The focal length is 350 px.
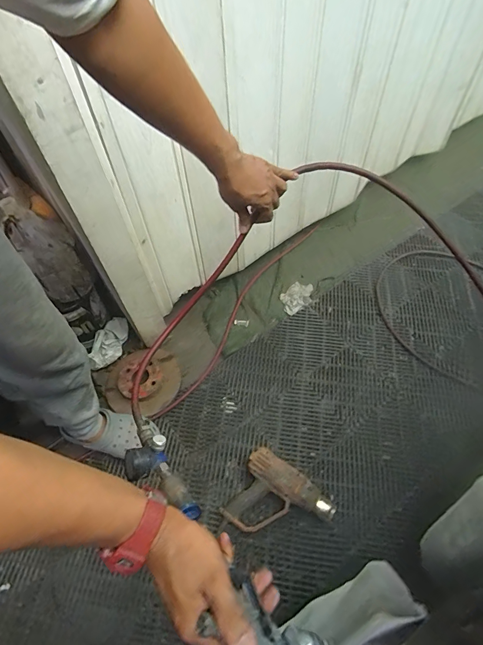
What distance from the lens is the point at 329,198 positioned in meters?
1.289

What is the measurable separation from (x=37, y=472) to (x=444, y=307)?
4.035 feet

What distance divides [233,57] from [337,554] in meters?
1.109

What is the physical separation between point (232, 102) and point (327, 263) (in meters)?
0.694

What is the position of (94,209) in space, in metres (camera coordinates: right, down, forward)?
(-0.295, -0.225, 0.695)

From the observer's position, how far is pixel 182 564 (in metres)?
0.318

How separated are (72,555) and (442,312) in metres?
1.263

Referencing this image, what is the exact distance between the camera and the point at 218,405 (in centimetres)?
103.1

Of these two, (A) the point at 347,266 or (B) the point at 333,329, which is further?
(A) the point at 347,266

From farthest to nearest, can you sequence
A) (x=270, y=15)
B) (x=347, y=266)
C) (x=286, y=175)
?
(x=347, y=266), (x=270, y=15), (x=286, y=175)

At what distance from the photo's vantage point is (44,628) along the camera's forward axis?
76.6 centimetres

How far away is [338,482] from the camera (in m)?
0.908

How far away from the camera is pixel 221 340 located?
1.150 metres

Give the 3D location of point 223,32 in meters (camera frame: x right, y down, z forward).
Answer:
(-0.035, -0.552, 0.662)

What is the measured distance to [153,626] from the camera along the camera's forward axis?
0.757 meters

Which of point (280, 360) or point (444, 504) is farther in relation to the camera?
point (280, 360)

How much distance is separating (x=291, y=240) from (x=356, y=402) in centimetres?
66.4

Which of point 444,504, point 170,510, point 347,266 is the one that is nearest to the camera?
point 170,510

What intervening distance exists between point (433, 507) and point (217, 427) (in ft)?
1.900

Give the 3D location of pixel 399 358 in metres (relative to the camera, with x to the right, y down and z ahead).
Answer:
(0.494, 0.112, 1.084)

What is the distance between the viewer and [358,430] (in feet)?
3.204

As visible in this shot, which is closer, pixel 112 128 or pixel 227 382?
pixel 112 128

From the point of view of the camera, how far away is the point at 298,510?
0.863m
